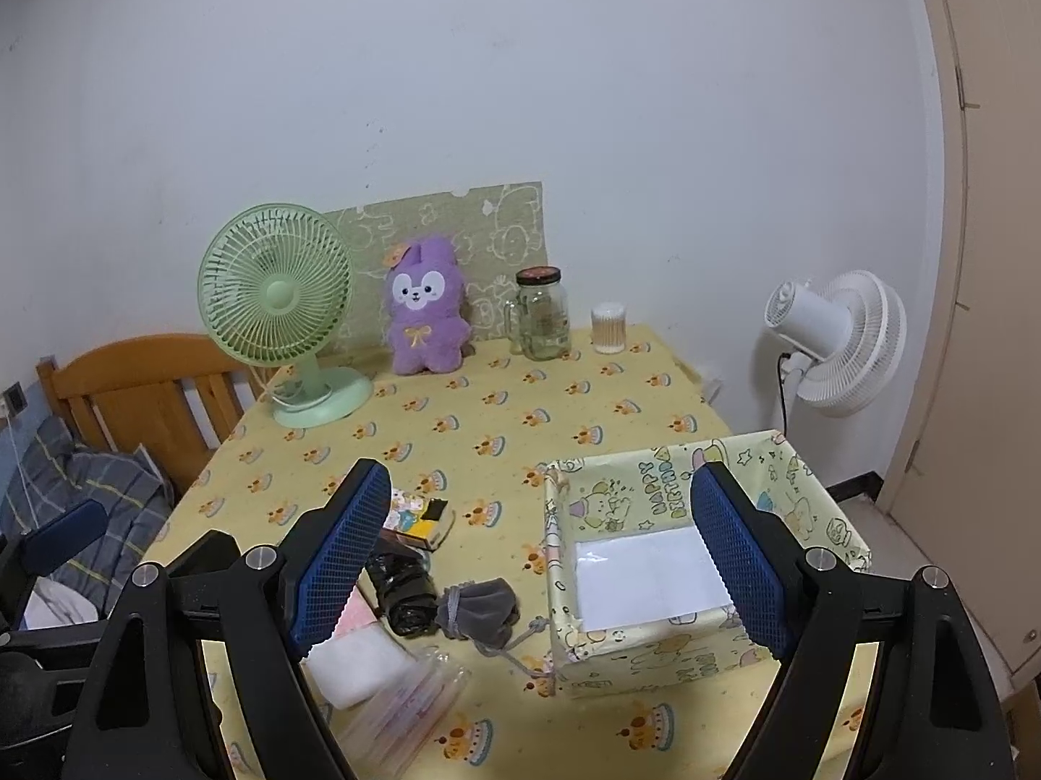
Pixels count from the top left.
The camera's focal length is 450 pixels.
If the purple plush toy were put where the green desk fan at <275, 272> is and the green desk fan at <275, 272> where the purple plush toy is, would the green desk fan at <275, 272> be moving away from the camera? yes
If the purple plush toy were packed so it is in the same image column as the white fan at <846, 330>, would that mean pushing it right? yes
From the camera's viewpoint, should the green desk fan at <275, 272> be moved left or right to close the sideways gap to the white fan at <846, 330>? right
